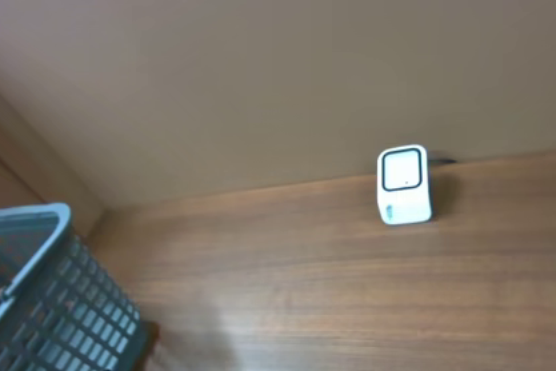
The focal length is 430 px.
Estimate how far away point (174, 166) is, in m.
1.015
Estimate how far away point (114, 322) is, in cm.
72.9
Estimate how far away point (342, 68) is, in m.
0.751
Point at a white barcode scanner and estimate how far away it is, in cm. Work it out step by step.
Position in the image: (402, 162)
Edges: (399, 147), (405, 222)
Span in pixels = √((405 - 399)² + (222 - 147)²) = 75 px
Real span ≈ 13.9 cm
Depth = focal length × real span / span in pixels = 430 × 13.9 / 75 = 79.7 cm
